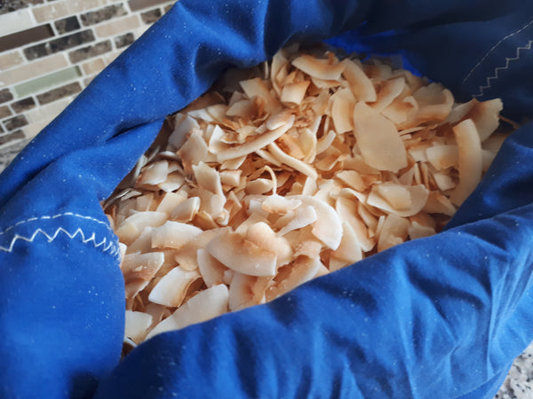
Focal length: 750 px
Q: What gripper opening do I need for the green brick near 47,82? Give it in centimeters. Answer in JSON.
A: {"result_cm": 1.3}
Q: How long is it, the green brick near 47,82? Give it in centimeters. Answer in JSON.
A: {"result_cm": 6.8}
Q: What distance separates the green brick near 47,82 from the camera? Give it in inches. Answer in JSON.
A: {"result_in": 29.4}
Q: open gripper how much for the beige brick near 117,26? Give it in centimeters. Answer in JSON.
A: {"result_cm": 1.4}
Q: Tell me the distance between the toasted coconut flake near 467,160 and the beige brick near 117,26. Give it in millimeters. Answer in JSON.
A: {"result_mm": 466}
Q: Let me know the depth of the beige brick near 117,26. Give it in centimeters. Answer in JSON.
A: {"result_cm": 74.8}
